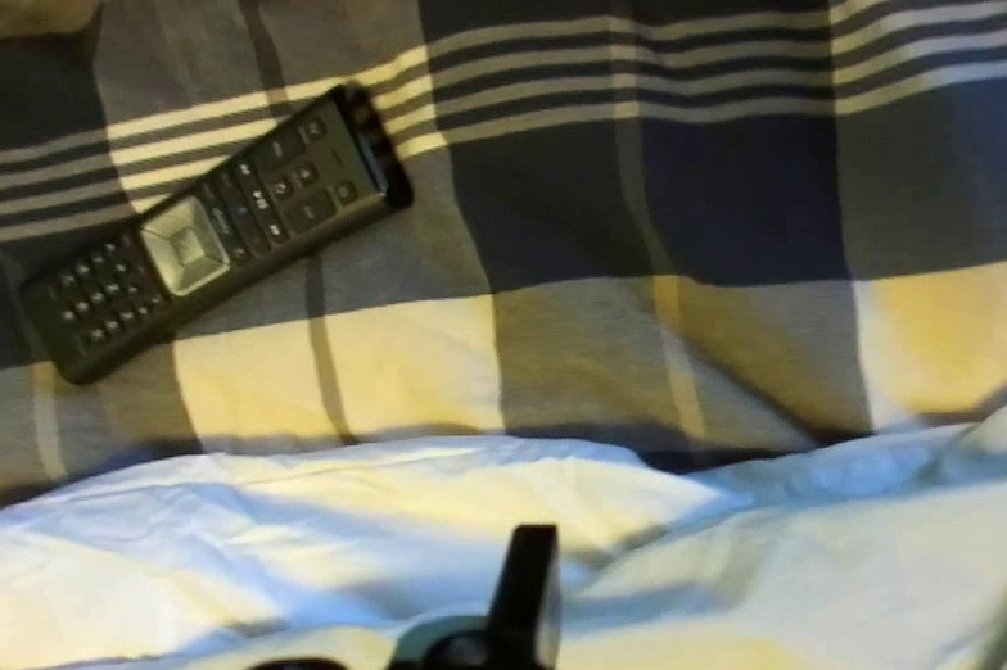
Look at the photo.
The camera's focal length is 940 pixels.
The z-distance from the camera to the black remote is 389 mm.
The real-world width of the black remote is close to 47 mm.
